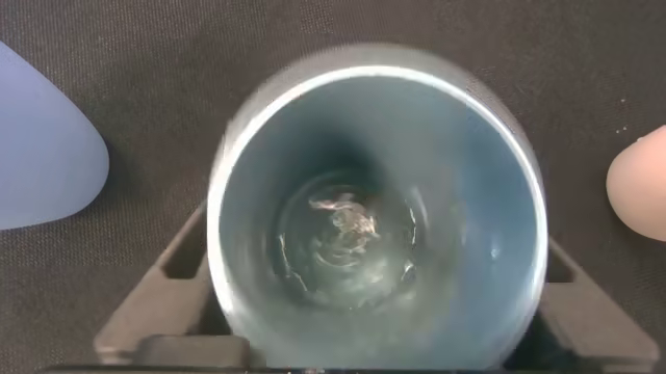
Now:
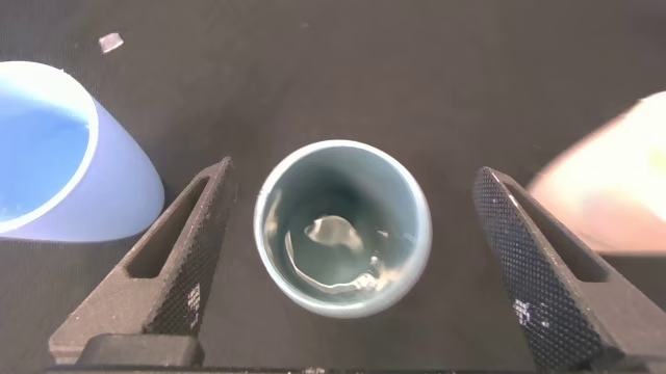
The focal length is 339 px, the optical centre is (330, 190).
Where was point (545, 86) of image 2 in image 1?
[639, 20]
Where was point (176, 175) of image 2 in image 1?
[127, 132]
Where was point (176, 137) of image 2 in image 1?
[127, 78]
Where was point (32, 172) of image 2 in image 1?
out of view
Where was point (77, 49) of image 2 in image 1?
out of view
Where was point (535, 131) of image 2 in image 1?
[622, 82]
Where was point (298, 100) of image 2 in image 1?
[300, 29]
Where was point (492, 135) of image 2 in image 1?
[565, 86]
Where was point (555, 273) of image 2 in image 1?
on the gripper
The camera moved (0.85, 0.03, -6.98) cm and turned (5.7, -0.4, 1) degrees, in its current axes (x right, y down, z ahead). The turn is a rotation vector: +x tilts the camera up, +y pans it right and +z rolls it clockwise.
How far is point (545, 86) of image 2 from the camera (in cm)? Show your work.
Match in image 1: (639, 20)
Lens distortion: small
With the camera's turn undone = (639, 20) rotated by (-5.7, 0.4, -1) degrees = (627, 54)
Disparity in x = 627 − 545 = 82 px
Pixels from centre = 627 − 330 = 297 px
Depth = (focal length × move right − pixels from centre × move ahead) ÷ disparity = (339 × 0.85 − 297 × (-6.98)) ÷ 82 = (288.15 − (-2073.06)) ÷ 82 = 2361.21 ÷ 82 = 28.8 cm
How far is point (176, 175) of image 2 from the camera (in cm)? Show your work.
Match in image 1: (127, 132)
Lens distortion: small
With the camera's turn undone = (127, 132) rotated by (-5.7, 0.4, -1) degrees = (132, 170)
Disparity in x = 132 − 176 = -44 px
Pixels from centre = 132 − 330 = -198 px
Depth = (focal length × move right − pixels from centre × move ahead) ÷ disparity = (339 × 0.85 − (-198) × (-6.98)) ÷ (-44) = (288.15 − 1382.04) ÷ (-44) = -1093.89 ÷ (-44) = 24.9 cm
